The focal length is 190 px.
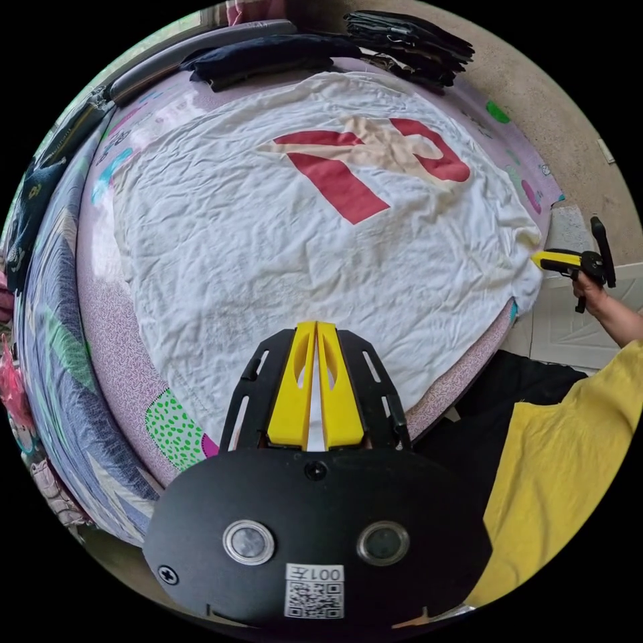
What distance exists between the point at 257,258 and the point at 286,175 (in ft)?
0.352

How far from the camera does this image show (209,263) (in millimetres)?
150

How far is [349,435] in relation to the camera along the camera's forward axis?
6.3 cm

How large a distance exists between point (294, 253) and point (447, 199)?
21.9cm

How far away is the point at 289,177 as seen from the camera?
0.166m

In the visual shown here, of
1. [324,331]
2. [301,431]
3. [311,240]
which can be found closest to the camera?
[301,431]

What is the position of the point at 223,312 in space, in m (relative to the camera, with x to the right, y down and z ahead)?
(-0.088, -0.012, 0.150)

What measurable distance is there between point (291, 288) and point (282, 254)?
0.032 m

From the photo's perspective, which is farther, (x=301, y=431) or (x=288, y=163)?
(x=288, y=163)

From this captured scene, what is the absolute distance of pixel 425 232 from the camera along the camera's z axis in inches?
7.02

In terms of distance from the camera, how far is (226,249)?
152 mm

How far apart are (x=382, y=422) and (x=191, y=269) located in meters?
0.191

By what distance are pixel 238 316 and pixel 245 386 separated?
9.2 centimetres

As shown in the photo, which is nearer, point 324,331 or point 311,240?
point 324,331

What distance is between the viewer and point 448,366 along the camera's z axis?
0.571ft

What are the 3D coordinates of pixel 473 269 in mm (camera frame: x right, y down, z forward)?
(188, -72, 186)

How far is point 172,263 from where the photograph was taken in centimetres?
14.4

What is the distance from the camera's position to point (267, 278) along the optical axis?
0.516 ft

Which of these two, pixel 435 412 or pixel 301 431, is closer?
pixel 301 431

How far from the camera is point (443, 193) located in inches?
7.24

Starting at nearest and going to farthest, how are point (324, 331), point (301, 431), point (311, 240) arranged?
point (301, 431) → point (324, 331) → point (311, 240)

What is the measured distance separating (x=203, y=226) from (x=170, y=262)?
0.050m

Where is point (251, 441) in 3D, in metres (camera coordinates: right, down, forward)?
(-0.026, 0.041, 0.058)
